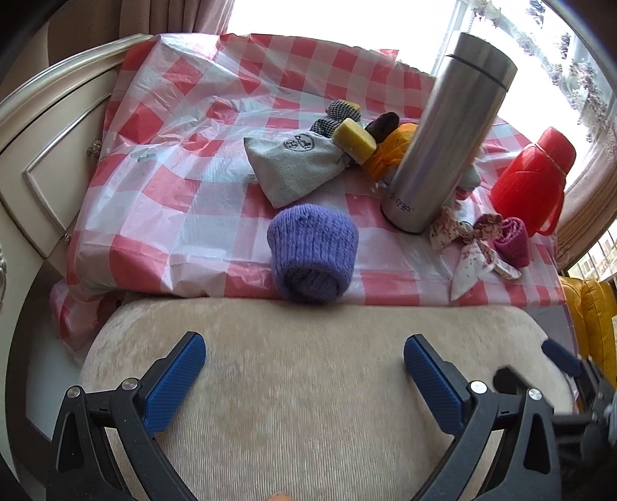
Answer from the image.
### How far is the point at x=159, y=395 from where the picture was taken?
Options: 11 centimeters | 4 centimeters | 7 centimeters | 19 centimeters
7 centimeters

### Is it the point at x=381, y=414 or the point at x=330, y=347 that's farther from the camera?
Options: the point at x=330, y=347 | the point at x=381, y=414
the point at x=330, y=347

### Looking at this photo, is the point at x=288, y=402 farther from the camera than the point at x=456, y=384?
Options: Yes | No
Yes

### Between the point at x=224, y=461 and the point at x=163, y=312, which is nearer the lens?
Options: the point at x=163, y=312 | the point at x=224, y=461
the point at x=224, y=461

